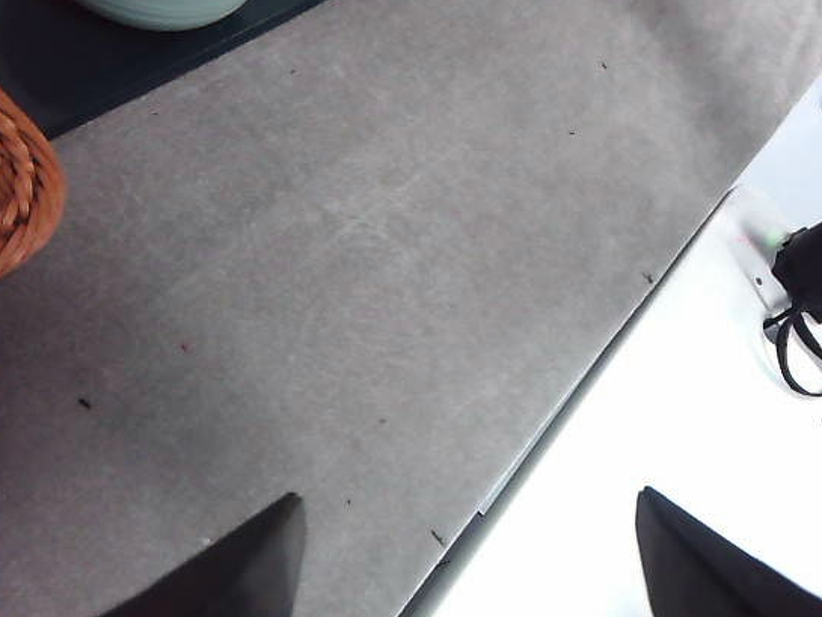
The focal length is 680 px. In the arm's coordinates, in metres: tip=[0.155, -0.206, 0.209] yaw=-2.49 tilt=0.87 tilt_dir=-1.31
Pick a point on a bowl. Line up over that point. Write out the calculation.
Bowl: at (148, 5)
Going straight down, the gripper lands at: (285, 594)
Offset right in the picture ≈ -0.090 m
Offset up in the picture ≈ 0.220 m
Picture right, in the arm's axes = (cos(yaw), sin(yaw)) = (cos(-2.49), sin(-2.49)) = (-0.795, -0.606)
Picture up, in the arm's axes = (-sin(yaw), cos(yaw)) = (0.606, -0.795)
Move = offset right * picture right + offset up * picture up = -0.090 * (-0.795, -0.606) + 0.220 * (0.606, -0.795) = (0.205, -0.120) m
New position = tip + move = (0.155, -0.206) + (0.205, -0.120) = (0.360, -0.326) m
Length of the move = sqrt(0.205^2 + (-0.120)^2) = 0.238 m
Lined up before the move (within 0.02 m)? 0.238 >= 0.02, so no
